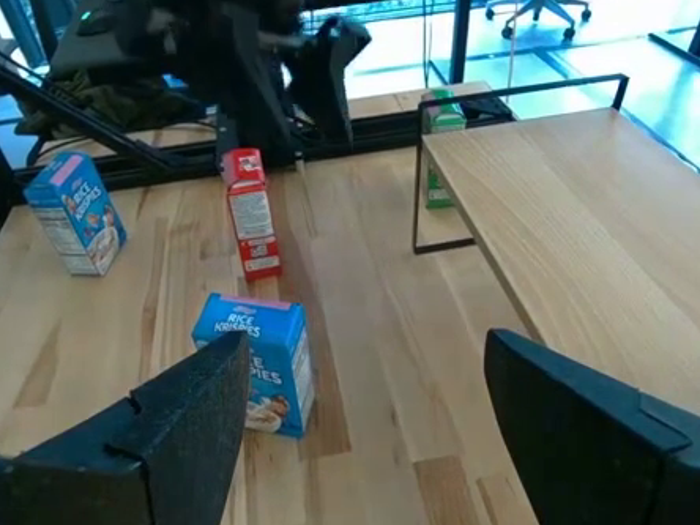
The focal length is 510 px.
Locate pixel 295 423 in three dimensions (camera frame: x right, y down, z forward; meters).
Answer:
(-0.045, 0.131, 0.414)

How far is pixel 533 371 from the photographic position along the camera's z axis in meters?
0.086

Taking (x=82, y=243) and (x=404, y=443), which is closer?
(x=404, y=443)

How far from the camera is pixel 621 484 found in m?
0.065

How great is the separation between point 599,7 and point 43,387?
4.210 meters

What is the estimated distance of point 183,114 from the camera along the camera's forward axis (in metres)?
1.040

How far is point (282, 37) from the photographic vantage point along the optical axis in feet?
1.072

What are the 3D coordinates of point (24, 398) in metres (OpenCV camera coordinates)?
(-0.309, 0.128, 0.466)

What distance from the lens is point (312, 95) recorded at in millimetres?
354

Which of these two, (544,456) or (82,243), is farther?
(82,243)

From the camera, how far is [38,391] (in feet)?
1.540

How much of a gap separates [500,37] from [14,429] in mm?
3591

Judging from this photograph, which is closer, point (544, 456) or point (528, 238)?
point (544, 456)

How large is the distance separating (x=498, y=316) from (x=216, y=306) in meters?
0.289

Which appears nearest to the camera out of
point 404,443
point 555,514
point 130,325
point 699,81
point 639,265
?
point 555,514

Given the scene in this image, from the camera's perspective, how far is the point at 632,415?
68 millimetres

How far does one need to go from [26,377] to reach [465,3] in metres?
2.593

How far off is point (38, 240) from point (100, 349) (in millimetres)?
235

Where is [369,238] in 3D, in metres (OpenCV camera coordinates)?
(0.023, -0.028, 0.616)

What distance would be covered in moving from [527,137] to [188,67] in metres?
0.323

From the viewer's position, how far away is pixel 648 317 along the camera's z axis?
1.046 ft

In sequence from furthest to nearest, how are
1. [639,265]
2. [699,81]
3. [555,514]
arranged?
[699,81] → [639,265] → [555,514]

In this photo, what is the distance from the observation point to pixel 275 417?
413 mm
